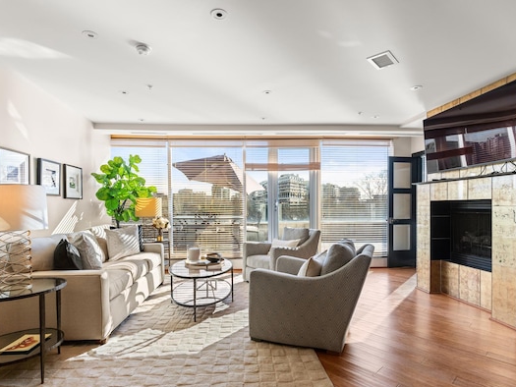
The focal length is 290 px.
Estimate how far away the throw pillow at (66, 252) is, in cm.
262.3
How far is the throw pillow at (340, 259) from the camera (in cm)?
234.6
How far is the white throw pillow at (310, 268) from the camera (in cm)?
241.8
